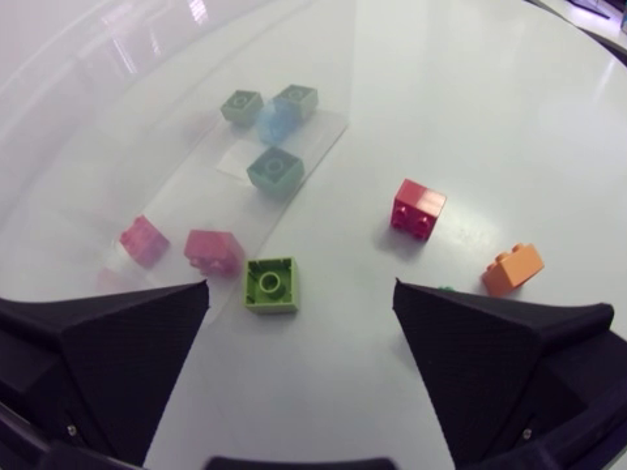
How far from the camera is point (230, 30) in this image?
89 mm

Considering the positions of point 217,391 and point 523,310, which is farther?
point 217,391

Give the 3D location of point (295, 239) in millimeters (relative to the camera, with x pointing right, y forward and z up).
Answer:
(-13, 218, -3)

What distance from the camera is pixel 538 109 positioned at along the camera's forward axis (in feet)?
0.82

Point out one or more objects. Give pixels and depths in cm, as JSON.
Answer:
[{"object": "red brick", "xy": [418, 208], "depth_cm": 18.1}, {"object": "orange brick", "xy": [512, 266], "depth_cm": 15.3}, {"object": "lime green brick", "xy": [273, 283], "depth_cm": 19.1}]

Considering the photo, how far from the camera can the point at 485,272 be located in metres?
0.18

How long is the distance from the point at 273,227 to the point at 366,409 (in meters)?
0.15

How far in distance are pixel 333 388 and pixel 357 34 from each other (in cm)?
43.6

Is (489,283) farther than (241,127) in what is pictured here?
Yes

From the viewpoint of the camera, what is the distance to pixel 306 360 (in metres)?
0.18

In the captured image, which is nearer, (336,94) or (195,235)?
(195,235)

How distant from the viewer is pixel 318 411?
6.31 inches

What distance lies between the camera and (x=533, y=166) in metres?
0.22

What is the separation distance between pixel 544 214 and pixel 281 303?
0.731 feet

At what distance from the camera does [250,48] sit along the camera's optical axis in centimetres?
10.6

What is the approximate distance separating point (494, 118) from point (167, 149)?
0.30m

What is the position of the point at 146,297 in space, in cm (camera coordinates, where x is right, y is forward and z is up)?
(-4.4, 6.8, -1.7)

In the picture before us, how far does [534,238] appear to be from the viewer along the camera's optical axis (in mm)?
188
